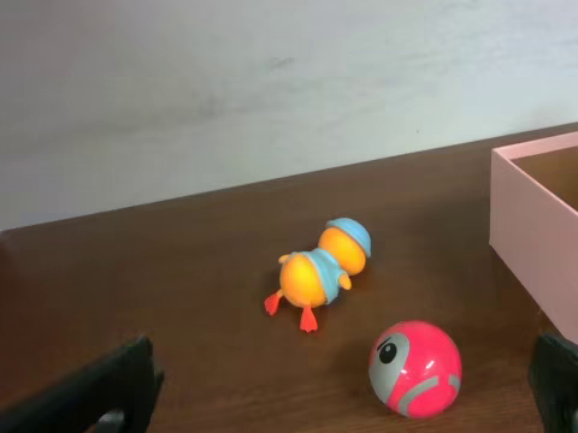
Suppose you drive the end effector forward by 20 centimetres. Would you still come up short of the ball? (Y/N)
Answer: N
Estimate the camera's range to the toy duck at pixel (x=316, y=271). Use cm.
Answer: roughly 33.6 centimetres
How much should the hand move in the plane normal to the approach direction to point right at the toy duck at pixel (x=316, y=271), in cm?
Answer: left 2.8 centimetres, down 11.7 centimetres
